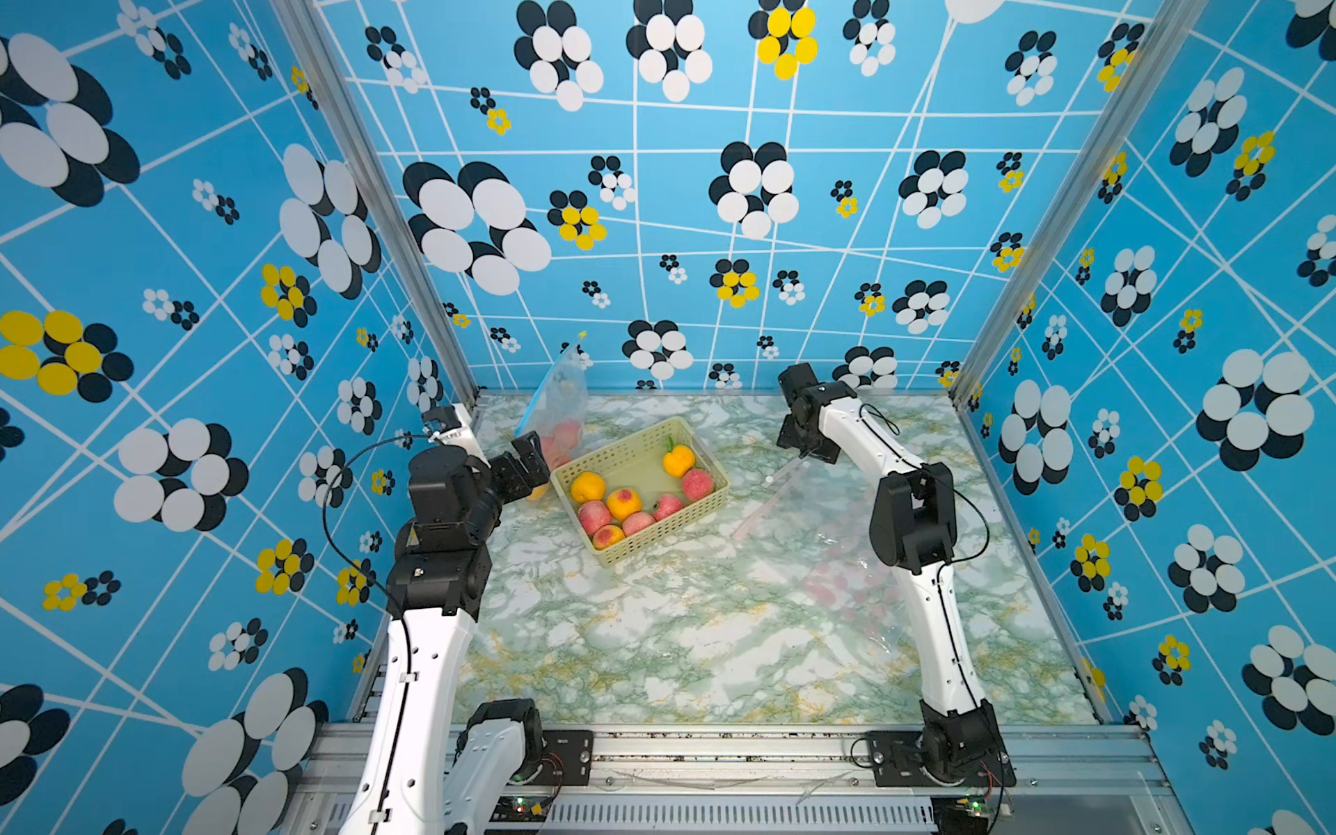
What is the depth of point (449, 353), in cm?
115.0
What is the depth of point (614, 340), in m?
1.176
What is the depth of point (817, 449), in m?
0.972
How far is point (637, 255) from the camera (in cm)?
100.7
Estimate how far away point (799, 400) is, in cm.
82.7
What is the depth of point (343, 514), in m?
0.830
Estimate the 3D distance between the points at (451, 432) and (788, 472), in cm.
69.2
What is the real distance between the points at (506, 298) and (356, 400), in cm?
36.6
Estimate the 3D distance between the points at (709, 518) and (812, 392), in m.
0.340
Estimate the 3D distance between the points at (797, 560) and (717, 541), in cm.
15.6
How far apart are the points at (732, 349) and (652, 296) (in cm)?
22.9
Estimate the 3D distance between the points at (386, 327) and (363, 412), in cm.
17.3
